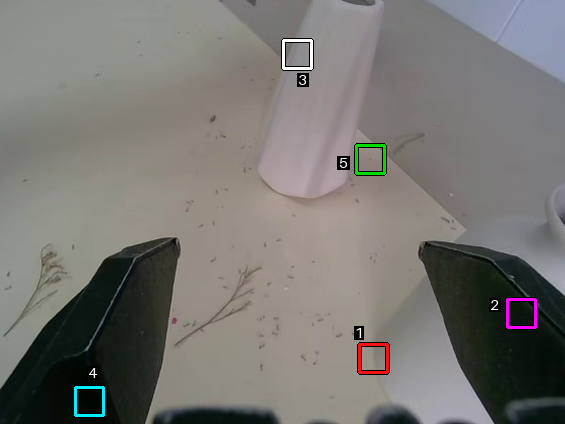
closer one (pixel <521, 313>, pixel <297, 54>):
Pixel <521, 313>
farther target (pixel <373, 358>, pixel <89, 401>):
Pixel <373, 358>
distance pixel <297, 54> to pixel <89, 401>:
231 mm
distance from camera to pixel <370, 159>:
363 mm
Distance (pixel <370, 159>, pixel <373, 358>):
186 mm
